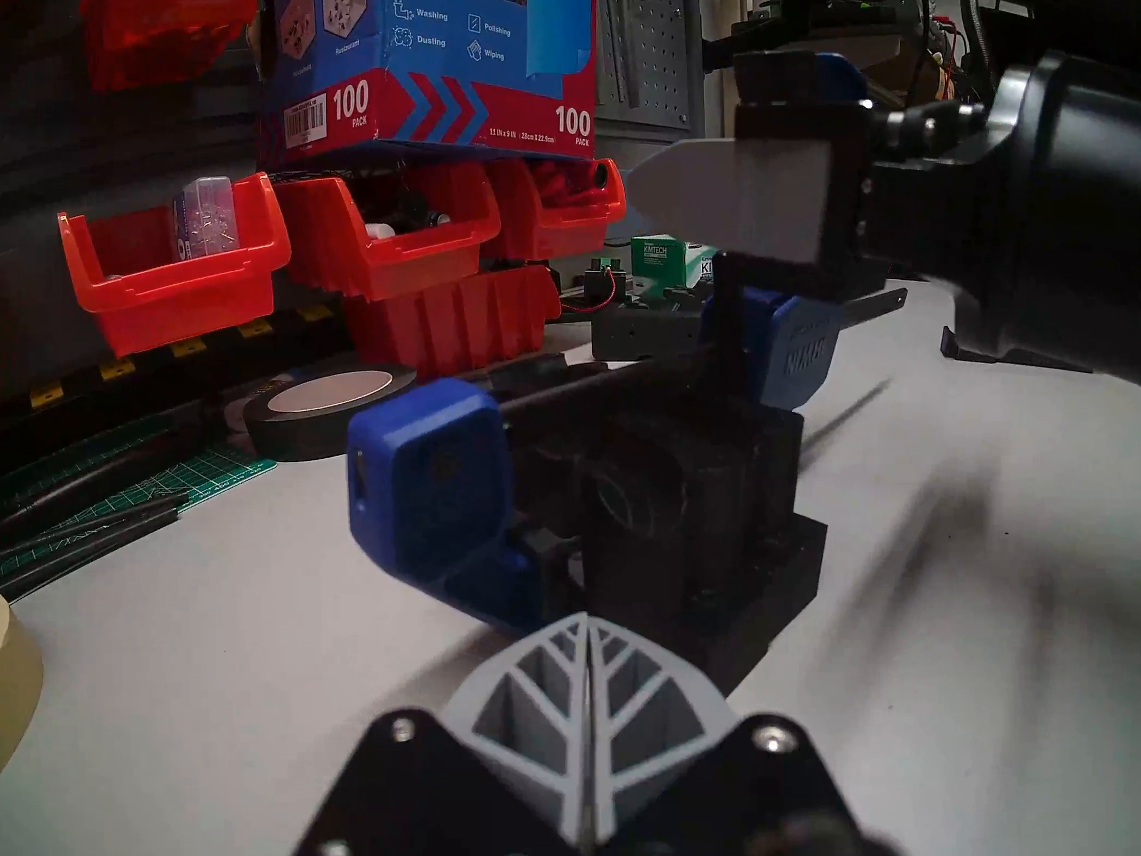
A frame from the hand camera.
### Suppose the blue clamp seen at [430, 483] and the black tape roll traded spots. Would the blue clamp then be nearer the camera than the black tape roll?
no

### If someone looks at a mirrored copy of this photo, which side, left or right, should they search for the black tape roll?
right

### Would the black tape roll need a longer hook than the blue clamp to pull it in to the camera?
yes

